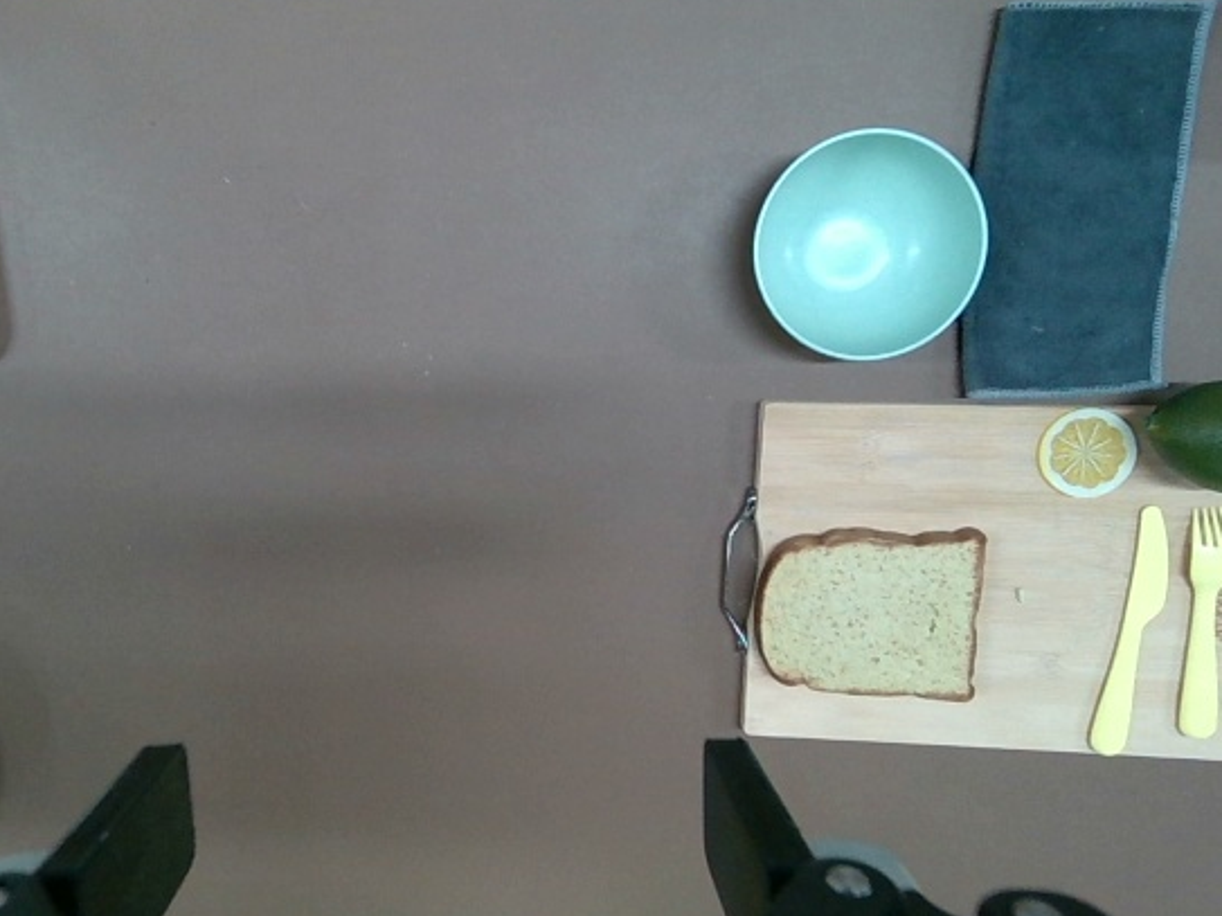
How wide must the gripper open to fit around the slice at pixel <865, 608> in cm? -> 14.0
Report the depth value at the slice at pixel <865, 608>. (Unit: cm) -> 57.1
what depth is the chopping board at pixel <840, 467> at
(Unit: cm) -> 57.3
